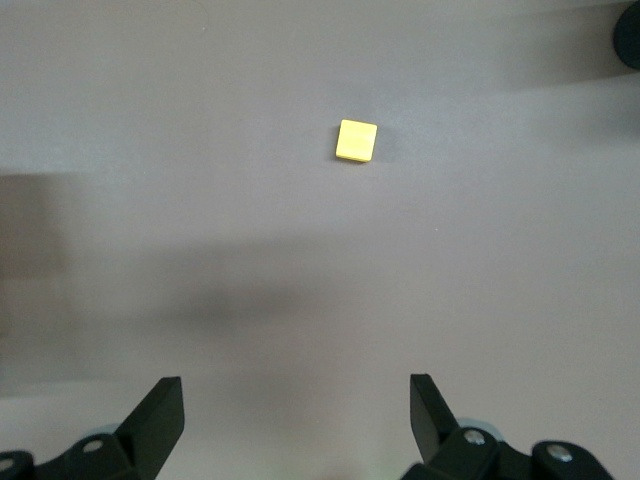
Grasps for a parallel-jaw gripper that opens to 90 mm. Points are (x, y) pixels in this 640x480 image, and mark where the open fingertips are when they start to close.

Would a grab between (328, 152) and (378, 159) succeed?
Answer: Yes

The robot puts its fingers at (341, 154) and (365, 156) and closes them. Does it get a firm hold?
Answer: No

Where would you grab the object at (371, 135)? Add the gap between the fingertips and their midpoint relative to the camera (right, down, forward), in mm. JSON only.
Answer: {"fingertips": [[331, 138], [378, 146]], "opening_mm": 69, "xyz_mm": [47, -143, 562]}

